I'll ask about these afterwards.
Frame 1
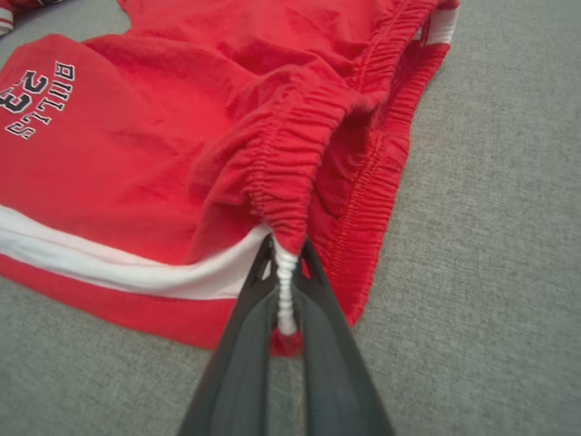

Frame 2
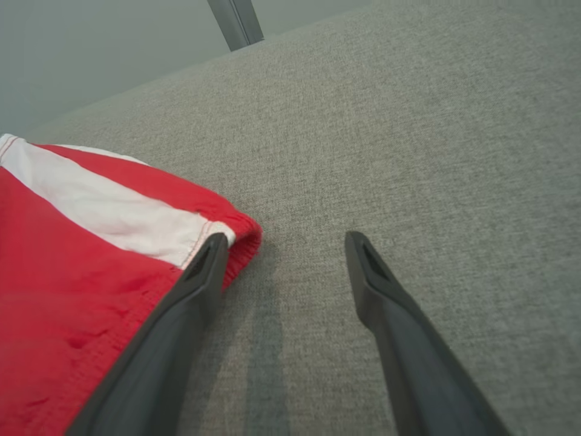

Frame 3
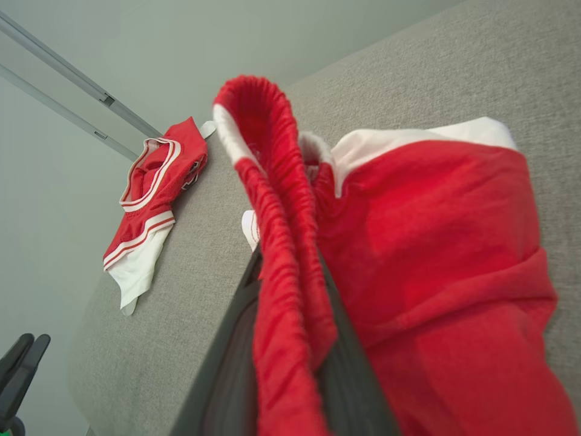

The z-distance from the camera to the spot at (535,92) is one hundred fifty-eight millimetres.
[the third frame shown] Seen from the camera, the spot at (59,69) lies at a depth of seven hundred thirty-six millimetres.
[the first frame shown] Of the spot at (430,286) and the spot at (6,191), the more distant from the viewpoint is the spot at (6,191).
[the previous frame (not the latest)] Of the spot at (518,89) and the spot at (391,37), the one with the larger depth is the spot at (391,37).
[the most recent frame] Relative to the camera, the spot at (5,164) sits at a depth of six hundred thirty-six millimetres.
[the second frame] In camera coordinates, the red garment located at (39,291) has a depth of one hundred fifty-one millimetres.
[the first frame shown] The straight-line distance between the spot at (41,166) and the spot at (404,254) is one hundred eighty-one millimetres.
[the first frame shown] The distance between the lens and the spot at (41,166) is one hundred forty-six millimetres.
